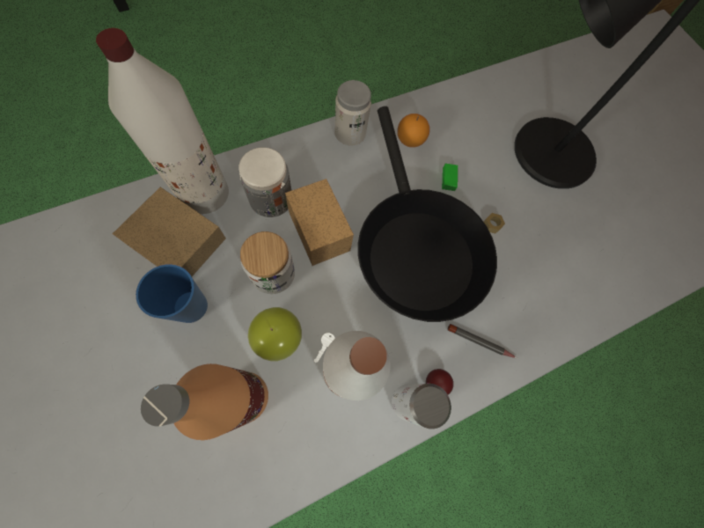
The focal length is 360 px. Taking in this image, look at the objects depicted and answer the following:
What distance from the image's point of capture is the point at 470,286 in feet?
2.089

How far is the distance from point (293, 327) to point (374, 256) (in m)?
0.200

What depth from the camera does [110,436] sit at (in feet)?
1.736

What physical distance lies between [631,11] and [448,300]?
1.419 feet

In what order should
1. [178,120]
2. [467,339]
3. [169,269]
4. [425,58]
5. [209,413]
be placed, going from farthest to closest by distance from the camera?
[425,58], [467,339], [169,269], [178,120], [209,413]

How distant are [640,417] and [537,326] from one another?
101.2 cm

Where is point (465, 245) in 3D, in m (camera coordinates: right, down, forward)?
(0.210, -0.033, 0.668)

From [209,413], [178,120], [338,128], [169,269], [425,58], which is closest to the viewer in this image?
[209,413]

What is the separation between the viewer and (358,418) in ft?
1.843

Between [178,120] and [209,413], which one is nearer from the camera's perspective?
[209,413]

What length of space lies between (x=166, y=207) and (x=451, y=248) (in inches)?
19.50

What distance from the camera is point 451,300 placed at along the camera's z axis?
0.631 meters

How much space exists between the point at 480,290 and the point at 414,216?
0.182m

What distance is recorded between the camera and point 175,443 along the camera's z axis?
0.532m

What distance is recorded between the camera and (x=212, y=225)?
0.594m

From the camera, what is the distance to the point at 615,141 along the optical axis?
2.561ft

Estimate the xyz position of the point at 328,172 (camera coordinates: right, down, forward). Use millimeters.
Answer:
(-45, -176, 702)

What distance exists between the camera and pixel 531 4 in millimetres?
1911

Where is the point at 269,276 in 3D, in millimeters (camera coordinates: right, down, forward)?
(-120, 19, 530)

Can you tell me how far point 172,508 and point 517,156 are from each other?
0.843m

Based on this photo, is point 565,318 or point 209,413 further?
point 565,318

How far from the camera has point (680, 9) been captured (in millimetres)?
461

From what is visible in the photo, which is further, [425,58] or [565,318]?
[425,58]
